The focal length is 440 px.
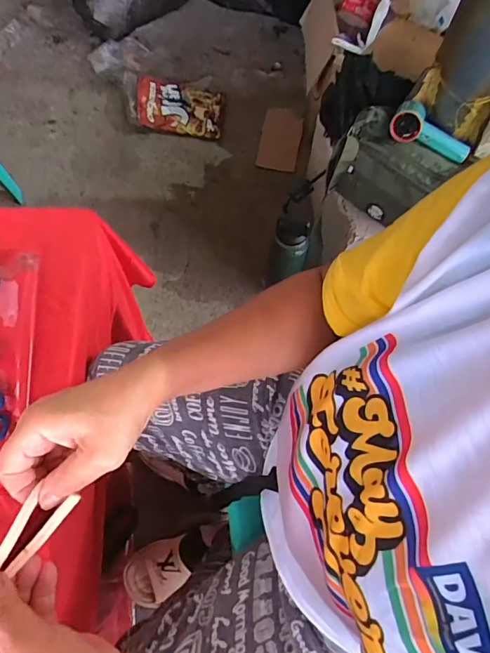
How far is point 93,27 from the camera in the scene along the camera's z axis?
5.055ft

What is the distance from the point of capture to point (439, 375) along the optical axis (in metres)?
0.241

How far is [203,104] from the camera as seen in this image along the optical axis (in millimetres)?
1420

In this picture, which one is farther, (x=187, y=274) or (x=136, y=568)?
(x=187, y=274)

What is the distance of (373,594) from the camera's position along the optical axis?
10.20 inches

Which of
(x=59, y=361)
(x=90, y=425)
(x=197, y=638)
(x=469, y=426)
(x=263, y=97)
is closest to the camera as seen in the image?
(x=469, y=426)

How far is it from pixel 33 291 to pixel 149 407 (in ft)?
1.230

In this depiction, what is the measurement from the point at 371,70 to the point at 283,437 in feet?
2.670

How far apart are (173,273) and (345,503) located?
0.996 metres

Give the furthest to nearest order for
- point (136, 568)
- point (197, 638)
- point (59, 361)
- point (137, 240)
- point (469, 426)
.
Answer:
point (137, 240)
point (136, 568)
point (59, 361)
point (197, 638)
point (469, 426)

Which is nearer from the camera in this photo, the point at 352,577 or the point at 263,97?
the point at 352,577

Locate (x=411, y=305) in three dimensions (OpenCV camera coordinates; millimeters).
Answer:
(98, -13, 259)

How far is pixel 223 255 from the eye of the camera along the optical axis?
1.240 metres

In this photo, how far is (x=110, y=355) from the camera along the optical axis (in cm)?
59.2

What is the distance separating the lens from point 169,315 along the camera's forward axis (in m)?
1.164

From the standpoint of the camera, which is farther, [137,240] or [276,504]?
[137,240]

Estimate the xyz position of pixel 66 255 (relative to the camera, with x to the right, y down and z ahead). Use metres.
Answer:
(-0.267, -0.106, 0.659)

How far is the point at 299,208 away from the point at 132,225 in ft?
1.726

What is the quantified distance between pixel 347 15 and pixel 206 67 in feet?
1.684

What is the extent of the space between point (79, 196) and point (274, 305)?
1.141m

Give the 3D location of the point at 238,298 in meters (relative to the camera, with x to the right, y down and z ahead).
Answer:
(-0.018, -0.076, 1.206)

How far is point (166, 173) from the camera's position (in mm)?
1354

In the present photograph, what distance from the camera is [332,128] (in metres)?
0.998
